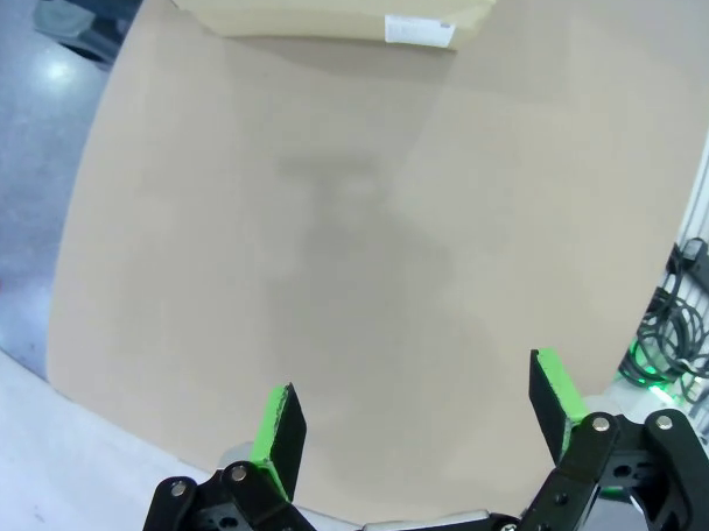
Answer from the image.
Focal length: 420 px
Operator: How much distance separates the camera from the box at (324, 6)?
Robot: 0.250 meters from the camera.
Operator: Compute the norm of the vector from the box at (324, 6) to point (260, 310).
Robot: Just about 0.264 meters.
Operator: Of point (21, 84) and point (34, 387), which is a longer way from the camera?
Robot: It would be point (34, 387).
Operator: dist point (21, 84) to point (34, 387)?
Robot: Best guess: 1.274 meters.
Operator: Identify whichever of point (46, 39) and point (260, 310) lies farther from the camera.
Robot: Point (46, 39) is the more distant one.
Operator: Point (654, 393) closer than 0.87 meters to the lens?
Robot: Yes
